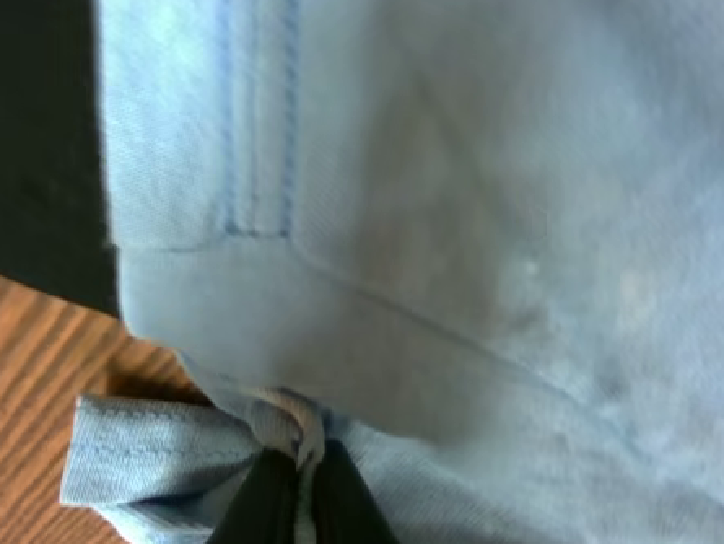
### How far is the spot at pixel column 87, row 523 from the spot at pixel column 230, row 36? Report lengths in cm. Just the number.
11.6

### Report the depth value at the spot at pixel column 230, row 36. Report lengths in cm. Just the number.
6.5

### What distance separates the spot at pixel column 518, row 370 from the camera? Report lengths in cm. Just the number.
8.9

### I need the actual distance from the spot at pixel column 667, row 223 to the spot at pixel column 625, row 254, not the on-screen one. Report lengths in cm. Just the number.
0.7

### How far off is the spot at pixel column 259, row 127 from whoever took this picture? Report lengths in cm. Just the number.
7.0

